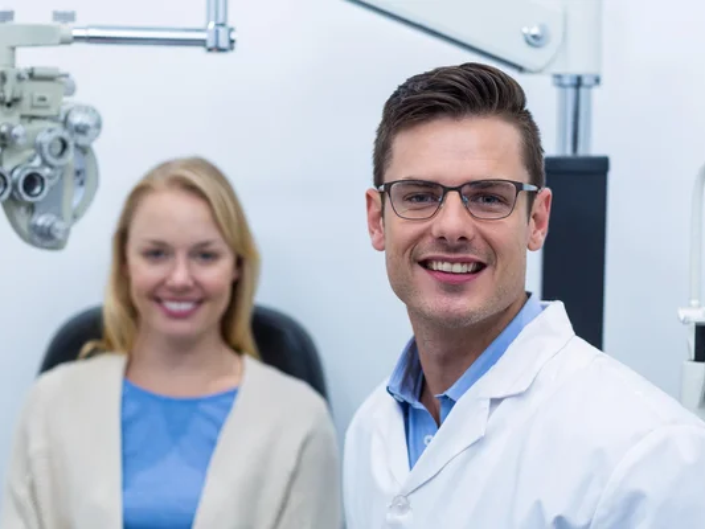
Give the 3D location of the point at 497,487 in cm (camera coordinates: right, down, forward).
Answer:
(13, 20, 103)

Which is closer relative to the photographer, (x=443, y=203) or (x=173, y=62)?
(x=443, y=203)

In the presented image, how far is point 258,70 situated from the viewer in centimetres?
215

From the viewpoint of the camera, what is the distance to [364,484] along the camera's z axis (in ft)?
3.99

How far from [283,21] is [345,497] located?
1.10 metres

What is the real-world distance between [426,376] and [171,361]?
83 centimetres

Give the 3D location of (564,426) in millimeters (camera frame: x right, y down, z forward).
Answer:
(182, 139, 990)

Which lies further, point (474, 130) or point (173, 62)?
point (173, 62)

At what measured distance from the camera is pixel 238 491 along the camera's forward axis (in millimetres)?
1786

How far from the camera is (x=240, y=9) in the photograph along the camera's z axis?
213 cm

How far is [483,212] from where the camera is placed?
107 centimetres

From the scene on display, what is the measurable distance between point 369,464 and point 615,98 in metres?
1.06

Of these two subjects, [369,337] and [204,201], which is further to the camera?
[369,337]

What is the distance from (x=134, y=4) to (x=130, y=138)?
0.25 metres

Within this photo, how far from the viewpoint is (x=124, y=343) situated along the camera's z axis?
1969 mm

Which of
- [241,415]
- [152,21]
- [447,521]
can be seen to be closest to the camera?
[447,521]

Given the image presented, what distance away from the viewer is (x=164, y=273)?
6.14 feet

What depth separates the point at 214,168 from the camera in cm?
190

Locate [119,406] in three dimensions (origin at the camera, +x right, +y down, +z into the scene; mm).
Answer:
(-375, 229, 1871)

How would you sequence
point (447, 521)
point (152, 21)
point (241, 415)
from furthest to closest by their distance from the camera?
point (152, 21)
point (241, 415)
point (447, 521)

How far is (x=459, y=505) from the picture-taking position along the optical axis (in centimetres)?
105

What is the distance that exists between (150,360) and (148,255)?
18cm

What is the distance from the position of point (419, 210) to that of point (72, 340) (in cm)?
114
